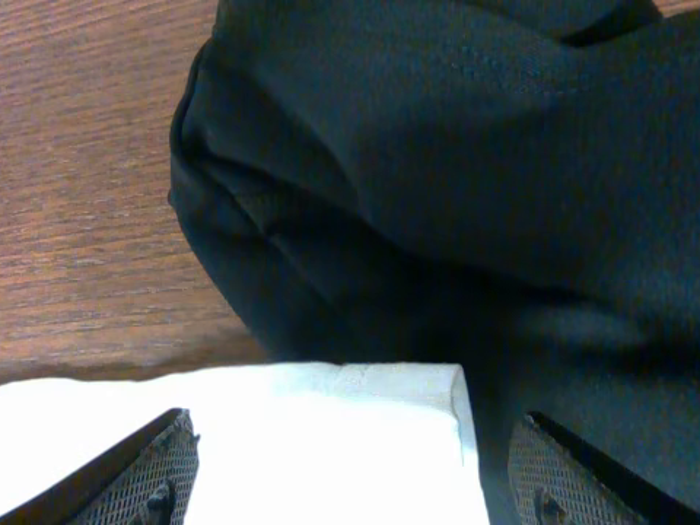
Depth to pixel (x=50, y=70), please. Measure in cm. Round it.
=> From the lens, pixel (x=50, y=70) is about 15cm away.
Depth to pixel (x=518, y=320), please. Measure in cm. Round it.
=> From the lens, pixel (x=518, y=320) is about 11cm away.
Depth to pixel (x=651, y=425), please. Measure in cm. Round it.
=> From the lens, pixel (x=651, y=425) is about 10cm away.
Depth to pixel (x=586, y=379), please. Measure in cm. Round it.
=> From the lens, pixel (x=586, y=379) is about 11cm away.
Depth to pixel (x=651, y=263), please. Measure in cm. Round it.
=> From the lens, pixel (x=651, y=263) is about 10cm away.
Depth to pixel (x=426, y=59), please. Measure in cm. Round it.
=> From the lens, pixel (x=426, y=59) is about 10cm away.
